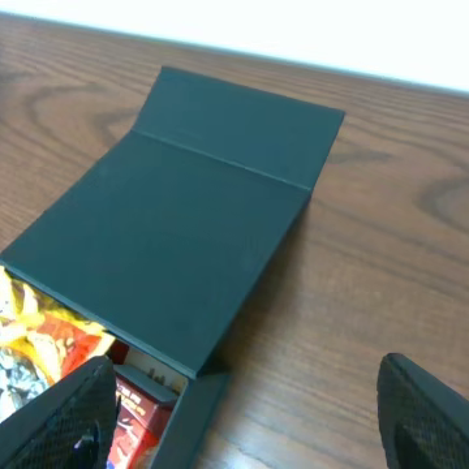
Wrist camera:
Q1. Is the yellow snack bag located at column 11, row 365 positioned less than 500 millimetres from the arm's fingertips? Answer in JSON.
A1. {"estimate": true}

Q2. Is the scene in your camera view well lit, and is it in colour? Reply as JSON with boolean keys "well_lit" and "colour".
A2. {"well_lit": true, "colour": true}

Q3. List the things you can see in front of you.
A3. open dark green box, shiny yellow wrapper, silver wrapper, red packaged items, wooden table, black gripper fingers

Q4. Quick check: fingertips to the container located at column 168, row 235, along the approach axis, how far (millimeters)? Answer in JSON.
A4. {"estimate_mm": 241}

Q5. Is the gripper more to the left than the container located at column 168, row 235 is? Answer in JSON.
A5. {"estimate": false}

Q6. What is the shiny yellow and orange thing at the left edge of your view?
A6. a foil wrapper or packet

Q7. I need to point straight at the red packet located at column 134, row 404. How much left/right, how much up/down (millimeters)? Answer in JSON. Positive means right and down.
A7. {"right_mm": -73, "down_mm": 155}

